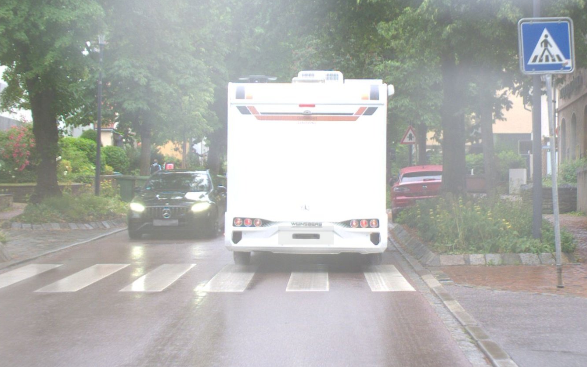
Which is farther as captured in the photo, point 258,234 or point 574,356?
point 258,234

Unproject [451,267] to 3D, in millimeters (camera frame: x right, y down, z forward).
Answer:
(2303, 1209, 21927)

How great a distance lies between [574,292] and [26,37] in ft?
59.9

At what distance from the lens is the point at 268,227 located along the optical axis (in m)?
20.3

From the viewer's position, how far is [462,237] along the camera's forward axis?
23448mm

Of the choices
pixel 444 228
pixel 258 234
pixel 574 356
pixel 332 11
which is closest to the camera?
pixel 574 356

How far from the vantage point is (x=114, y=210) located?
121ft

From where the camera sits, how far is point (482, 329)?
1339 centimetres

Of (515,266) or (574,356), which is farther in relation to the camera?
(515,266)

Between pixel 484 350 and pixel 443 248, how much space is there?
37.4 ft

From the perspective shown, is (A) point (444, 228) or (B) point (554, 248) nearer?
(B) point (554, 248)

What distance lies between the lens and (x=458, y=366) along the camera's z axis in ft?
36.7

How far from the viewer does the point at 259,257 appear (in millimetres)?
20210

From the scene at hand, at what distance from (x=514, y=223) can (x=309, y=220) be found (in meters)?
4.00

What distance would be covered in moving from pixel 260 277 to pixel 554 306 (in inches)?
216

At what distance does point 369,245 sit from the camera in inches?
796

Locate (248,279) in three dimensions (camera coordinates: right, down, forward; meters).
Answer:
(-0.60, 1.28, 20.12)

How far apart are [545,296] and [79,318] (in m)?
5.24

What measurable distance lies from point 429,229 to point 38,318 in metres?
16.1

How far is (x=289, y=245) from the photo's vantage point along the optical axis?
20.3 metres

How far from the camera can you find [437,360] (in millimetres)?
11413

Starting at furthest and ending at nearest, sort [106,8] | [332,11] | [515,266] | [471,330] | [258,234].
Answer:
[106,8] > [332,11] > [515,266] > [258,234] > [471,330]

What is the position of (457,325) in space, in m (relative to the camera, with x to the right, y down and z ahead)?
(1.52, 1.30, 13.92)
